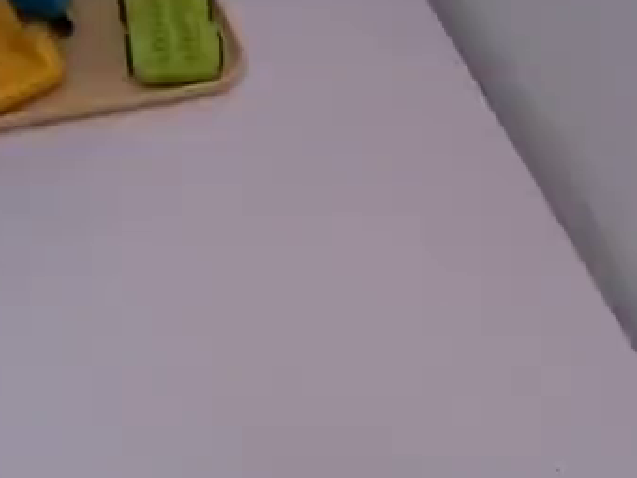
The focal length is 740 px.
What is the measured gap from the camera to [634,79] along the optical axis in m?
0.437

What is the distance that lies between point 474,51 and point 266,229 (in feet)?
0.822

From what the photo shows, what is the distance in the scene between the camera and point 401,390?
15.99 inches

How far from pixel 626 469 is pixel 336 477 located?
16.6 cm

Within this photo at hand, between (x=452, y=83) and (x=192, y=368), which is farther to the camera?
(x=452, y=83)

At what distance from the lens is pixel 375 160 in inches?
19.46

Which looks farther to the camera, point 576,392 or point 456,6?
point 456,6

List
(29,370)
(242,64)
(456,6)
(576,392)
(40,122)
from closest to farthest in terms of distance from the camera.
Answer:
(29,370) < (576,392) < (40,122) < (242,64) < (456,6)

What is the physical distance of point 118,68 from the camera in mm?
498

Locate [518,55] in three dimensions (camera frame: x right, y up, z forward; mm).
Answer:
(147, 135, 537)

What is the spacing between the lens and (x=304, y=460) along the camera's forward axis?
37.7 cm

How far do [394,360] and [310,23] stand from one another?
10.84 inches

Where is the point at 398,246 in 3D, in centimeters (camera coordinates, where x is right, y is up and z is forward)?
(5.0, -0.5, 45.8)

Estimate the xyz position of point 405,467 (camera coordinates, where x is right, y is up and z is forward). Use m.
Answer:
(0.046, -0.120, 0.382)

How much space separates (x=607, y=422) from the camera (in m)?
0.414

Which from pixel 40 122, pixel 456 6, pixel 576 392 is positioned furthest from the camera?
pixel 456 6

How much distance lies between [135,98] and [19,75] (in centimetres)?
6.9

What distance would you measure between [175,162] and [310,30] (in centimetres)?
15.9

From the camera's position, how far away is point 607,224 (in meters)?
0.481

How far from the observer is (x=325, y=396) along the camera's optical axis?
1.304 ft

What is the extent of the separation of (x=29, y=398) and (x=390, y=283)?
20.7 centimetres

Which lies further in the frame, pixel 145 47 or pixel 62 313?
pixel 145 47

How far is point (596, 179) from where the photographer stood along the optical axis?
1.587 ft
